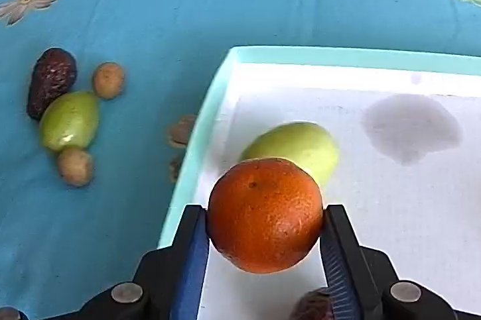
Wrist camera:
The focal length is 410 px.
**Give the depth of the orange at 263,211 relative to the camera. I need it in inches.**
Somewhere near 4.2 in.

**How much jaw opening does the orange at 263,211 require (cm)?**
3.2 cm

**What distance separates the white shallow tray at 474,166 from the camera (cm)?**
It's 20.9 cm away.

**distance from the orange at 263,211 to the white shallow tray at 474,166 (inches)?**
About 6.3 in apart.

